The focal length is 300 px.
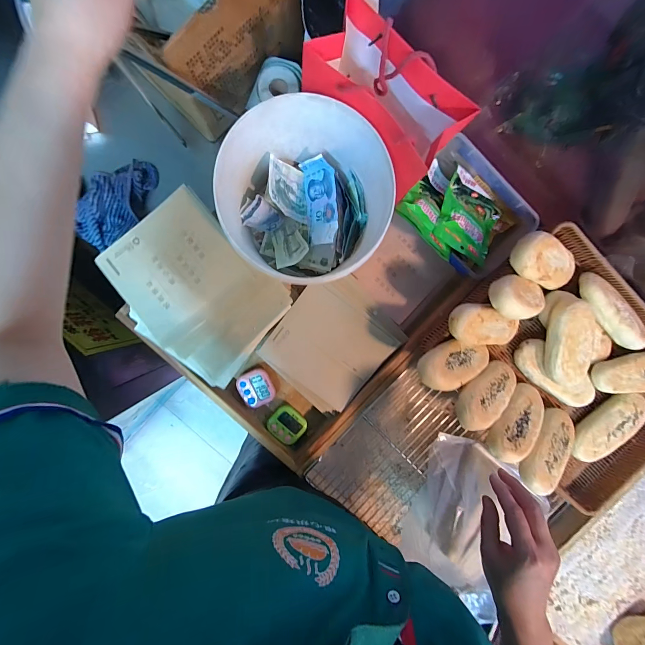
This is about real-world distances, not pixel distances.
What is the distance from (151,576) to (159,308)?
35.5 centimetres

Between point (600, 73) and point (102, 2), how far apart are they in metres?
1.318

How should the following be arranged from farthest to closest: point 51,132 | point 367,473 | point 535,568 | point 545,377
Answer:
point 367,473
point 545,377
point 535,568
point 51,132

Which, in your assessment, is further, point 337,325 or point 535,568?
point 337,325

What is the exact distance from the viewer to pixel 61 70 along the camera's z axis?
213 millimetres

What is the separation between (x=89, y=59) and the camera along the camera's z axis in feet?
0.734

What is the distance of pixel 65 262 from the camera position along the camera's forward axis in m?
0.259

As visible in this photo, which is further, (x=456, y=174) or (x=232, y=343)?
(x=456, y=174)

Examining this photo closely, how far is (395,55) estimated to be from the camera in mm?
343

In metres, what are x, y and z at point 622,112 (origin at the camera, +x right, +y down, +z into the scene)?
(0.857, -0.600, 0.869)

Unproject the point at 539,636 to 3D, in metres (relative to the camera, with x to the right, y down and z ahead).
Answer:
(0.231, 0.334, 0.324)

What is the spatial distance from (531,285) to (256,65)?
54.0 cm

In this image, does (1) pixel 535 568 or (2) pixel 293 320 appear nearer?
(1) pixel 535 568

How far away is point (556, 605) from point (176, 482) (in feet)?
4.980

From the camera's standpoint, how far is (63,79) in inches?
8.45

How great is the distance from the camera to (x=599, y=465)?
0.521 metres

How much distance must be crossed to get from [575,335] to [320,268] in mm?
411

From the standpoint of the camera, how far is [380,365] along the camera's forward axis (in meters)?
0.537

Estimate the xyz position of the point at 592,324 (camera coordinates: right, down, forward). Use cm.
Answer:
(41.8, 0.3, 47.2)

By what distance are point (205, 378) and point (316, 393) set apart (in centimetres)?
19.1

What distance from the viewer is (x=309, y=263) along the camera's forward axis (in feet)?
1.697

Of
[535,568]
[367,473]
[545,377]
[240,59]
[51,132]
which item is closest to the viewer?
[51,132]

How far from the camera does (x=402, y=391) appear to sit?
0.576 m
